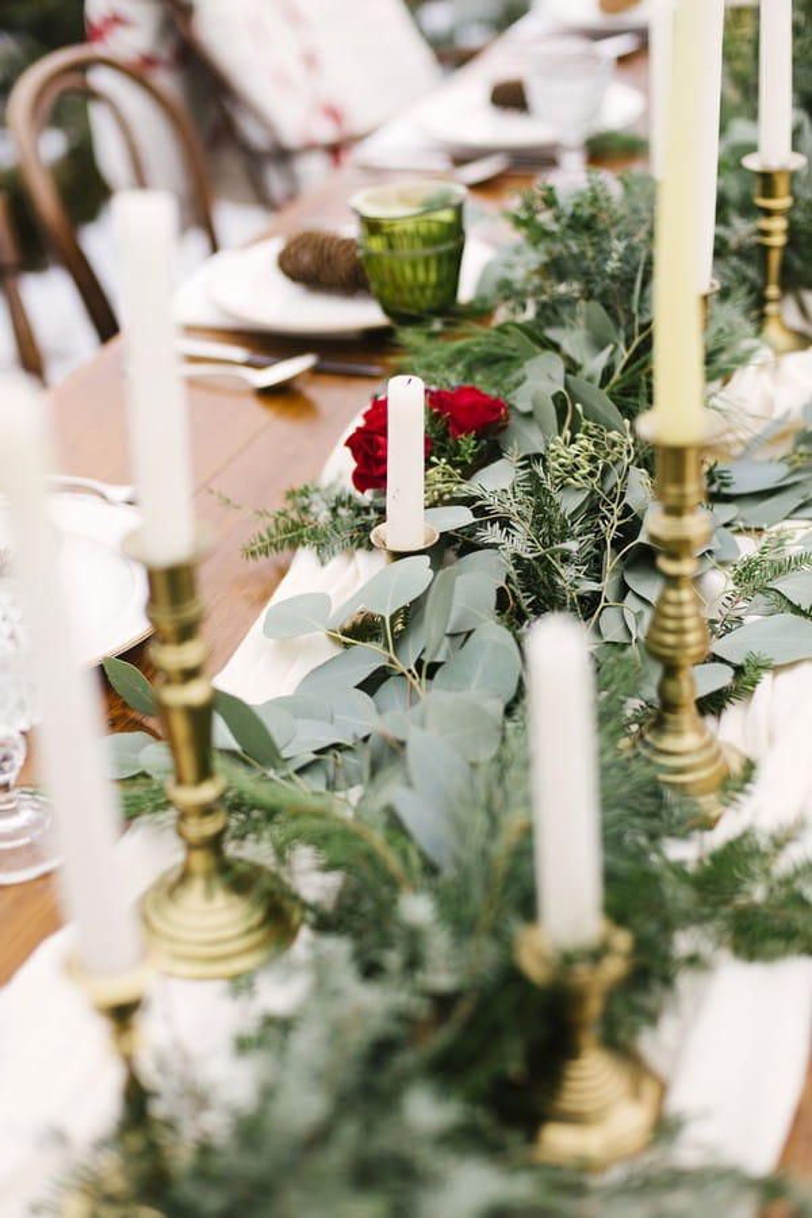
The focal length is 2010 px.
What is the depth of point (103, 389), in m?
1.472
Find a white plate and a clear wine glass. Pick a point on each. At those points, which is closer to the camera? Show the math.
White plate: at (298, 302), depth ≈ 153.3 cm
Clear wine glass: at (567, 99), depth ≈ 172.7 cm
Compare the depths: 153.3 < 172.7
Answer: white plate
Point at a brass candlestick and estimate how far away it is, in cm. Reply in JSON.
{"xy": [209, 881], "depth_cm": 94.0}
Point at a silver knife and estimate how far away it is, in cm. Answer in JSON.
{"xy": [268, 359], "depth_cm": 148.4}
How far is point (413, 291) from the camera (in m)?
1.435
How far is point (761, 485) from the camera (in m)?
1.223
